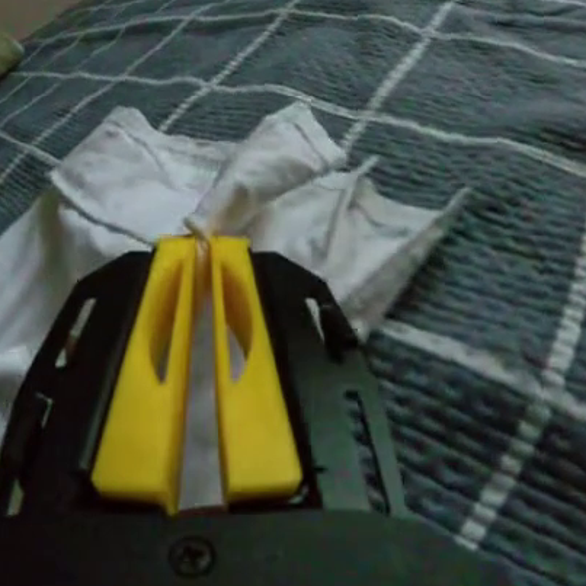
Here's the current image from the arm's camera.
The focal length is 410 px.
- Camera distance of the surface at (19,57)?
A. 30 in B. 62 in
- A
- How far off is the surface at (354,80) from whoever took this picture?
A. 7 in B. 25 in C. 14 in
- C
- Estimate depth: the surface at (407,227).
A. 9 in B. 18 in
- A
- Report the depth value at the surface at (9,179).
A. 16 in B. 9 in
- A
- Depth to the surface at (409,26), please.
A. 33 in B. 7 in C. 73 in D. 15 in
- D
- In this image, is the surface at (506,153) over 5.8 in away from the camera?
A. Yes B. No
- A
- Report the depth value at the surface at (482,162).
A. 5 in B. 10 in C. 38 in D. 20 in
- B
